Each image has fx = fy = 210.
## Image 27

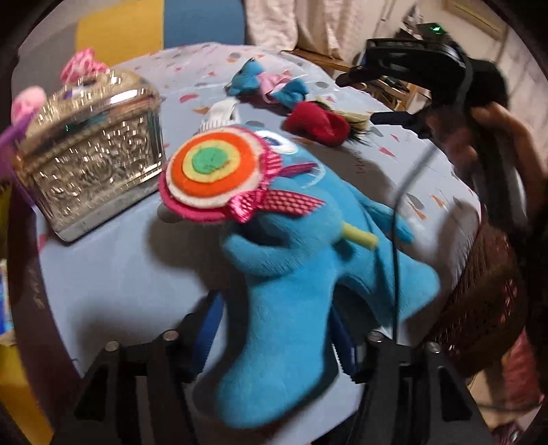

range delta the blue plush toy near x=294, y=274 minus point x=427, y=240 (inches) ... -4
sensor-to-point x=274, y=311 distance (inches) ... 4
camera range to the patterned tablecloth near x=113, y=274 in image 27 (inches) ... 5
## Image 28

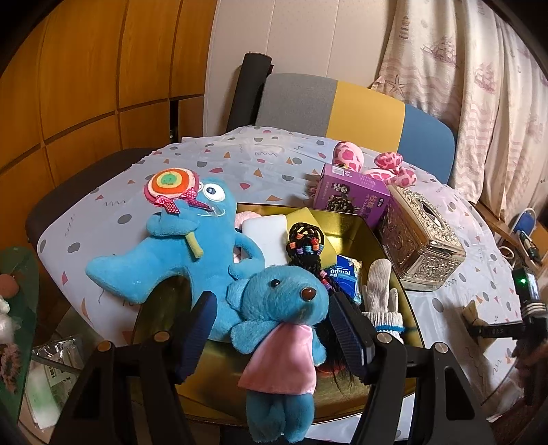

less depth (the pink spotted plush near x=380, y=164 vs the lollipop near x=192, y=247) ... lollipop
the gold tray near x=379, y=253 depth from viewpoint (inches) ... 11
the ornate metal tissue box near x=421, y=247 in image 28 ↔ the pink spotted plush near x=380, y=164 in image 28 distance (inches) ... 11
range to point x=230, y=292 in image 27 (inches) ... 6
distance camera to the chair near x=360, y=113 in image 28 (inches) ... 33
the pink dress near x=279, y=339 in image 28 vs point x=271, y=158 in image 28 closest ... pink dress near x=279, y=339 in image 28
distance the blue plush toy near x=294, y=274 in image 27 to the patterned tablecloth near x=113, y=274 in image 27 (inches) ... 5
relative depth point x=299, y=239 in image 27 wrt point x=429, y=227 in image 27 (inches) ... -5
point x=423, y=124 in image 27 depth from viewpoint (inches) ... 7
